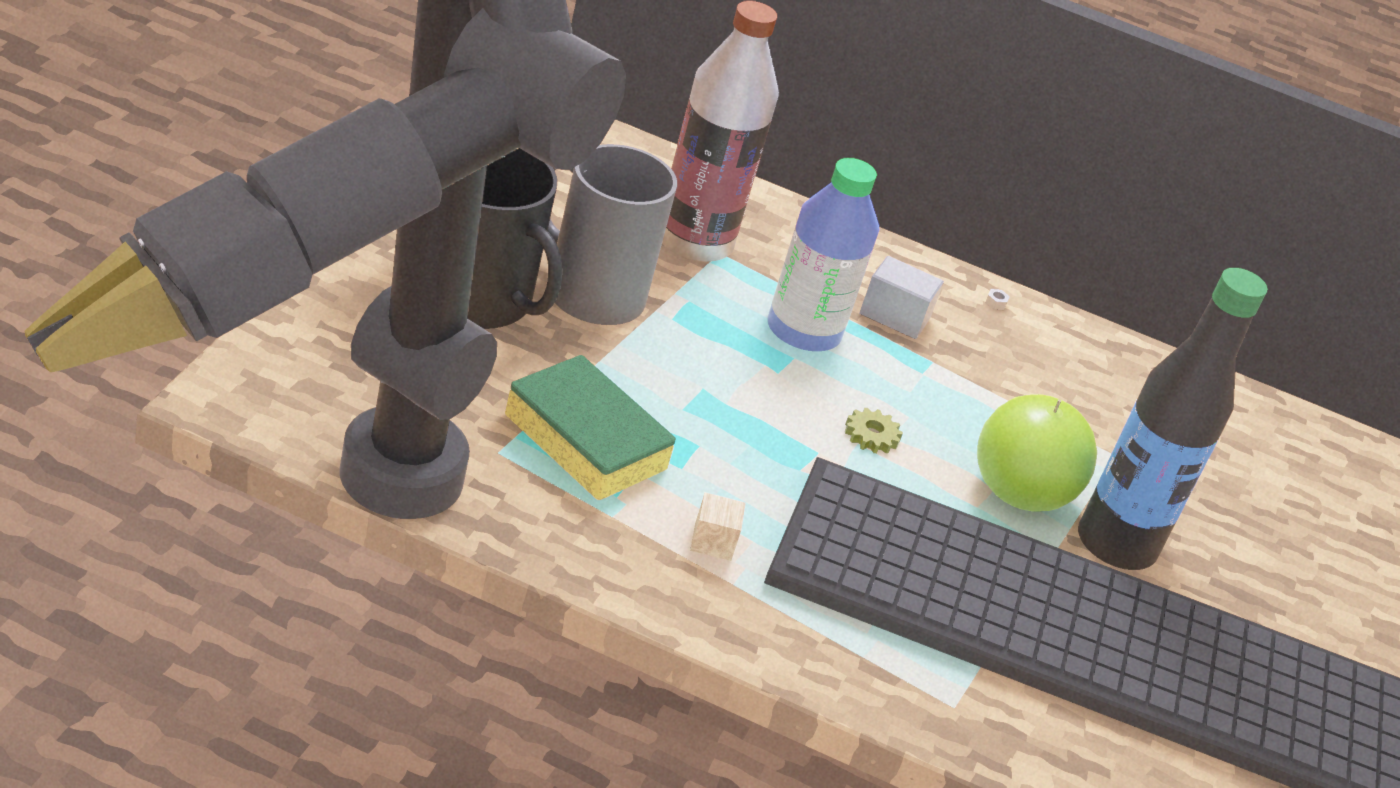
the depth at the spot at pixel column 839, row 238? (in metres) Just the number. 1.46
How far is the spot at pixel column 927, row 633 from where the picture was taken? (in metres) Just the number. 1.30
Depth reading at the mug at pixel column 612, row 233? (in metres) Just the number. 1.44
